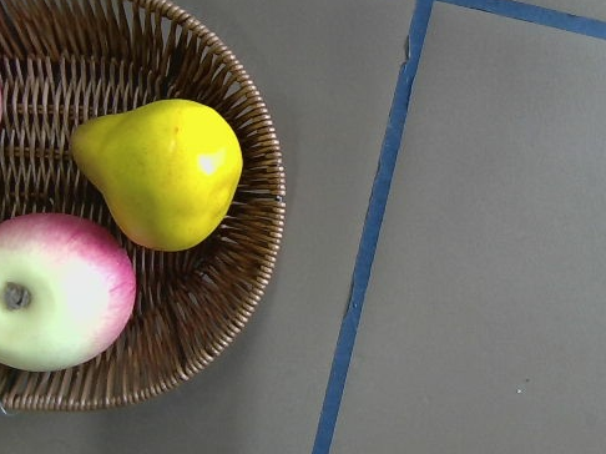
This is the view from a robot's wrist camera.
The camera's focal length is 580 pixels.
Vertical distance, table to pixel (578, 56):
0.0 centimetres
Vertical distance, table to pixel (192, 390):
0.0 centimetres
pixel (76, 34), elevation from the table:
1.8 centimetres
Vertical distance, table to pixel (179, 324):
2.4 centimetres
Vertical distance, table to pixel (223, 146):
6.2 centimetres
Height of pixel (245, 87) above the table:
4.3 centimetres
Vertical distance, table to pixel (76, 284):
7.5 centimetres
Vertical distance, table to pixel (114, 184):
6.9 centimetres
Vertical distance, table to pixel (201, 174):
7.6 centimetres
